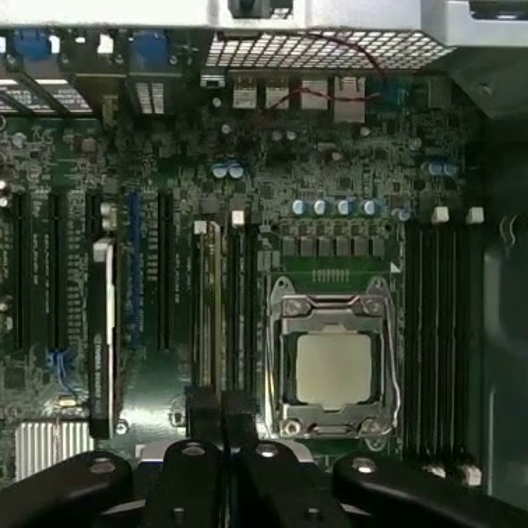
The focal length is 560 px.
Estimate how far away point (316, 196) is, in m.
0.322
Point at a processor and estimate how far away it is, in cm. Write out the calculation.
Location: (333, 363)
Endpoints: (333, 327), (333, 409)
Size in pixels = 409 - 327 = 82 px
Actual size: about 4.8 cm
Depth = focal length * actual size / size in pixels = 560 * 4.8 / 82 = 32.8 cm
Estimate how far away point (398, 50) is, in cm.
25.0
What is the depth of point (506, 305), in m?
0.311
